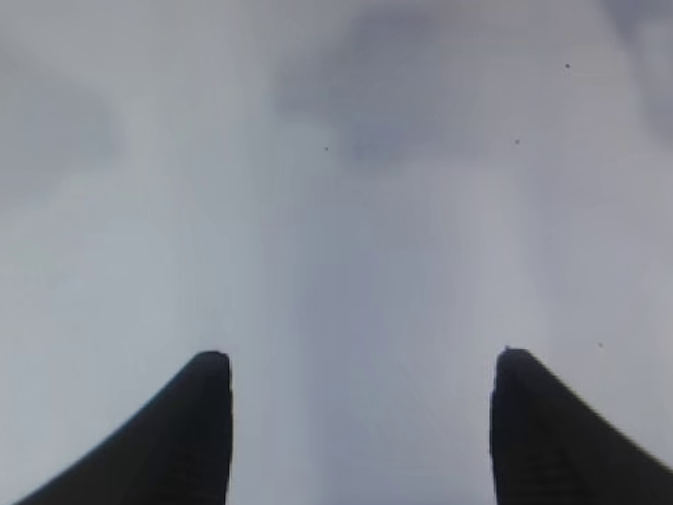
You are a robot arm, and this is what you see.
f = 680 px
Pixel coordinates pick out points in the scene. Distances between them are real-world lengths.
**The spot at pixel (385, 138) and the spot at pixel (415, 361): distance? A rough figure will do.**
About 10 cm apart.

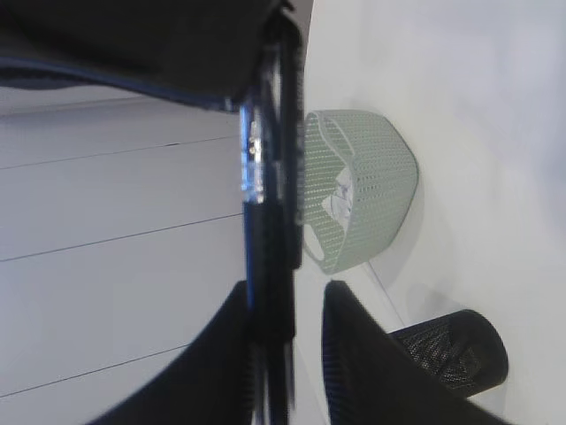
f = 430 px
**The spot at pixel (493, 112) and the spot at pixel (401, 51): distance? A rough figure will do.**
About 15 cm apart.

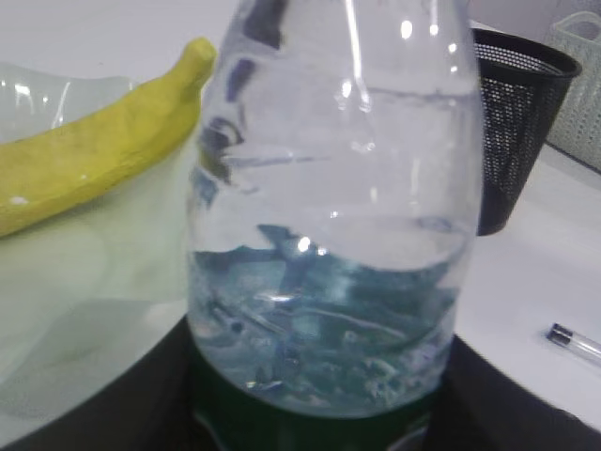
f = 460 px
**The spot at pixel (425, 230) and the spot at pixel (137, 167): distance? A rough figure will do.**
About 17 cm apart.

